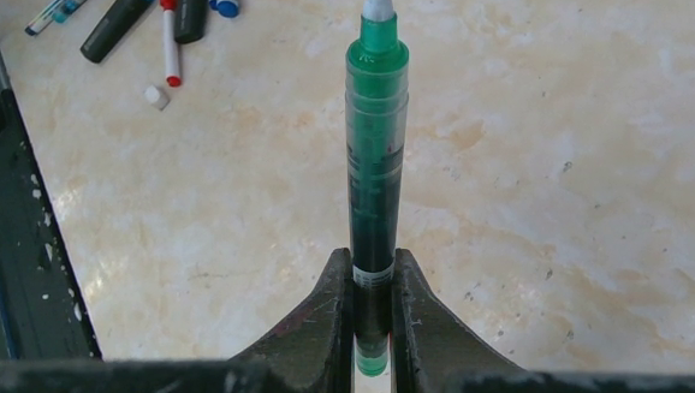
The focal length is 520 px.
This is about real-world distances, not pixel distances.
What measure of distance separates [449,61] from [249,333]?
0.202m

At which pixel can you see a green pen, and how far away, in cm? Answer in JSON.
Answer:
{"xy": [376, 126], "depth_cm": 8.4}

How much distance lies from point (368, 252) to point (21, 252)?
0.423 meters

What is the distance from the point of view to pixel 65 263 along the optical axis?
414mm

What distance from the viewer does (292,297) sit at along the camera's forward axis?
31.1 cm

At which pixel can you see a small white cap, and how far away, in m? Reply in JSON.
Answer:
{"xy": [158, 97], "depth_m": 0.409}

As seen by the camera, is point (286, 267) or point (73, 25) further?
point (73, 25)

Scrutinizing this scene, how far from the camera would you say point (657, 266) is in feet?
0.740

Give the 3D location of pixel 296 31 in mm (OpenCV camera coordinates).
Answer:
(-36, -118, 375)

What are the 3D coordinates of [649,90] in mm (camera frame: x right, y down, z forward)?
(153, -54, 249)

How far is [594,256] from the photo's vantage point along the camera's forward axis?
23.9 centimetres

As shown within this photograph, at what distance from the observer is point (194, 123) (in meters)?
0.394

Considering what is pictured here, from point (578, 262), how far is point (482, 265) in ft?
0.154

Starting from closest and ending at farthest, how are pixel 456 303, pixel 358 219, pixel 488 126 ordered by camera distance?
pixel 358 219, pixel 456 303, pixel 488 126

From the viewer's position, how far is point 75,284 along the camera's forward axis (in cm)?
40.6

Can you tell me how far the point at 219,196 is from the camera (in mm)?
361

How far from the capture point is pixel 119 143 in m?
0.426

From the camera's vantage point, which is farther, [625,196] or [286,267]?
[286,267]

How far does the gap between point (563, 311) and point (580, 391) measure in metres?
0.227
